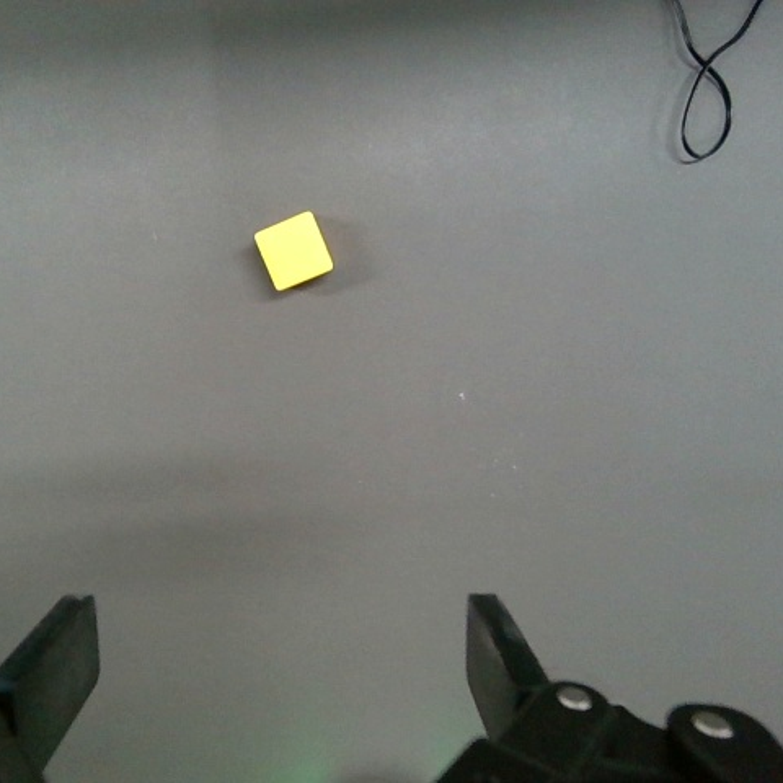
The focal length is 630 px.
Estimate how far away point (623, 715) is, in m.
0.104
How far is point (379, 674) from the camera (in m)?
0.640
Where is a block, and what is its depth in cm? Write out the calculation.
Position in the image: (294, 252)
Edge pixels: (282, 222), (306, 281)
Size in the image = √((306 − 282)² + (281 − 222)²) = 64 px
True size ≈ 5.0 cm
Distance from the camera = focal length × true size ÷ size in the image = 630 × 5.0 ÷ 64 = 49.2 cm
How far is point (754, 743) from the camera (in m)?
0.091
